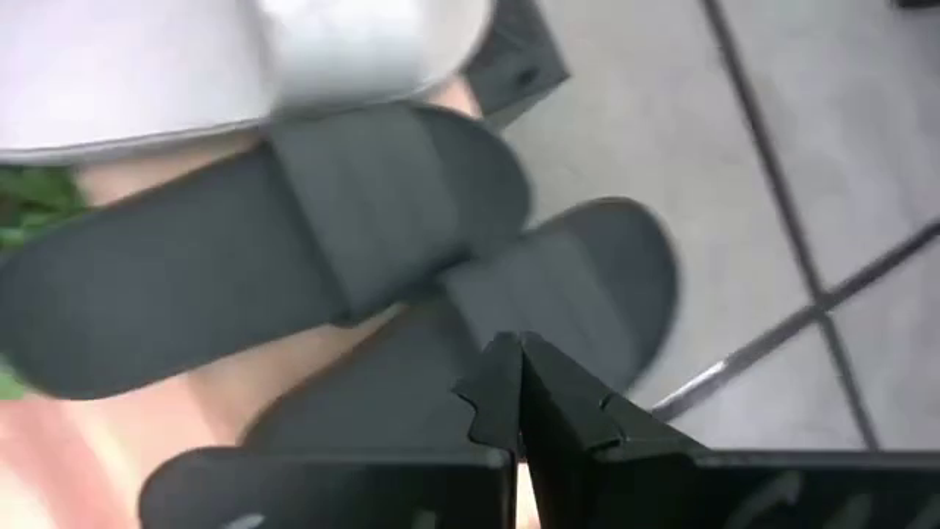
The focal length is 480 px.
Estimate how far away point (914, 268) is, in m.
1.959
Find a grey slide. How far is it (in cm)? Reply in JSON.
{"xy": [135, 278], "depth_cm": 19.3}
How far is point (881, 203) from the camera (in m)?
1.913
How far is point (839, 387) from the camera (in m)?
1.804
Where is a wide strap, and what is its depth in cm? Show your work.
Position in the image: (360, 160)
Endpoints: (337, 114), (417, 282)
Apparent size = √((417 - 337)² + (282 - 114)²) = 186 px
Actual size ≈ 7.7 cm
Depth = focal length · actual size / apparent size = 480 · 7.7 / 186 = 19.9 cm
